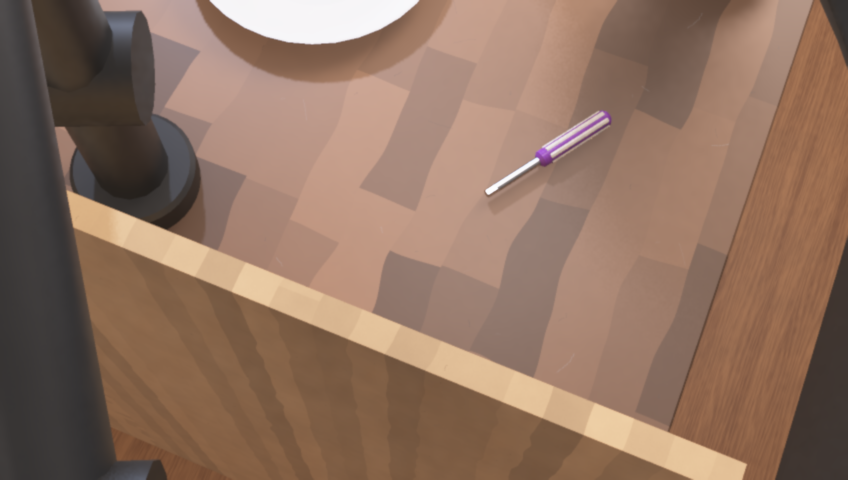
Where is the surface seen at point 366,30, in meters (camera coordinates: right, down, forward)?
(-0.051, -0.185, 1.014)

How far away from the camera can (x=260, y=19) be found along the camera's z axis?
102.2 centimetres

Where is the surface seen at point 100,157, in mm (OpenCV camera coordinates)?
(-243, -62, 865)

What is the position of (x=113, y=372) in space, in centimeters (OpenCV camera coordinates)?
(-32.1, 13.7, 118.9)

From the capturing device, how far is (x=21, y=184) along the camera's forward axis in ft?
1.692

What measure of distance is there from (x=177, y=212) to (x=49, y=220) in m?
0.428

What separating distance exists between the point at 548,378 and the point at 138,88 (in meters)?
0.393

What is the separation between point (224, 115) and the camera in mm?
1007

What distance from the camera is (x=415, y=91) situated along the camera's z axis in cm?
101.9

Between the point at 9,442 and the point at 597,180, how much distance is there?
0.599 metres

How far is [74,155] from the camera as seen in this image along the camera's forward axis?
0.953 m

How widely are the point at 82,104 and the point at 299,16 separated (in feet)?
1.008

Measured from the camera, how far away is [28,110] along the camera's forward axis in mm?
521

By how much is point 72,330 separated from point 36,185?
0.068 meters

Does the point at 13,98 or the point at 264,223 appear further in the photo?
the point at 264,223

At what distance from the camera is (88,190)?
0.941 meters

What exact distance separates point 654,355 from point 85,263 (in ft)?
1.489

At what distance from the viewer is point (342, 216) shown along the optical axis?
38.39 inches

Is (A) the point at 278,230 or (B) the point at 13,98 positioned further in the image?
(A) the point at 278,230

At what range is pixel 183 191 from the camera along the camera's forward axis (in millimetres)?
944
